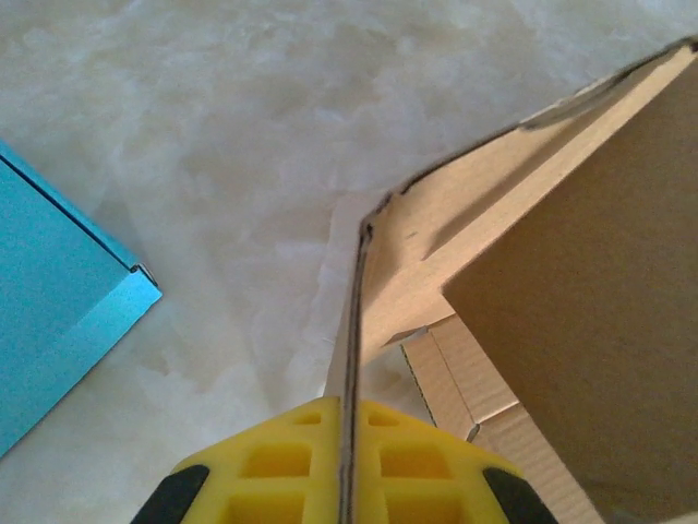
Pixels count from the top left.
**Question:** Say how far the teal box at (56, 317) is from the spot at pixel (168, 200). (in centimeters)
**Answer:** 7.9 cm.

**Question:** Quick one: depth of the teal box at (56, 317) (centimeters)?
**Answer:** 16.0 cm.

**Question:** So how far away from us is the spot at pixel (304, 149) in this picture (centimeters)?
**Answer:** 23.6 cm.

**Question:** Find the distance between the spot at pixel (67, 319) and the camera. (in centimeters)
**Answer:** 16.0 cm.

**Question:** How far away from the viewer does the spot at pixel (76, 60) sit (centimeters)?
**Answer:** 24.3 cm.

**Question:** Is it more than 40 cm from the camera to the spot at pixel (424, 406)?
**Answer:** Nope.

